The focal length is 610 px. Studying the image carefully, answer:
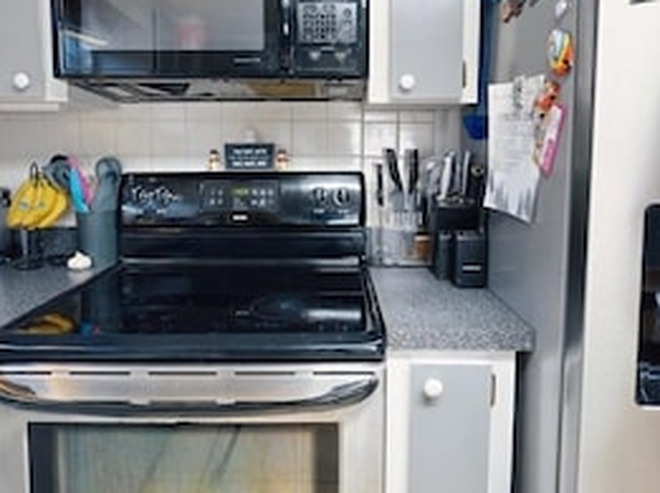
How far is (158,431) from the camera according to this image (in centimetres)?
118

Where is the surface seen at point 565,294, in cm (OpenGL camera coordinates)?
(38, -7, -99)

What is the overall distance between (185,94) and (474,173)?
0.83 m

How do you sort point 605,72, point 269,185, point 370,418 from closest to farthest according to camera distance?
point 605,72
point 370,418
point 269,185

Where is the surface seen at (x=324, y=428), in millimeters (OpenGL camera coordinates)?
(-7, -340, -1190)

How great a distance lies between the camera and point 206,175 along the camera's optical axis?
1.75 meters

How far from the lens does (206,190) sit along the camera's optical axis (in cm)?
175

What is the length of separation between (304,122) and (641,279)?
44.1 inches

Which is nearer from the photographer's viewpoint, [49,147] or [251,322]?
[251,322]

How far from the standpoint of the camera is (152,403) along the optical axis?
1.14 meters

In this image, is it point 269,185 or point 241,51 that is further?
point 269,185

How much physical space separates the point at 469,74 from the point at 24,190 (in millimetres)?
1270

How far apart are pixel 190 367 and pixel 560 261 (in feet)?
2.23

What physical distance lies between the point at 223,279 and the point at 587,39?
1.10 metres

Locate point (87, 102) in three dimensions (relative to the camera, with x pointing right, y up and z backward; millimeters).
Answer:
(-685, 416, -1731)

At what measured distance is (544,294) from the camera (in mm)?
1103

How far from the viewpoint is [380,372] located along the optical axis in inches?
45.9

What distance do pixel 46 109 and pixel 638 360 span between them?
65.1 inches

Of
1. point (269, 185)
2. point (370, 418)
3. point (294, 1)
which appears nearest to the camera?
point (370, 418)

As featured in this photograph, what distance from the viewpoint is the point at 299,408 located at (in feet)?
3.76

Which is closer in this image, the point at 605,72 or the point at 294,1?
the point at 605,72

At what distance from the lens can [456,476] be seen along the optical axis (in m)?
1.21

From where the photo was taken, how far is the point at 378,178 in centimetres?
182
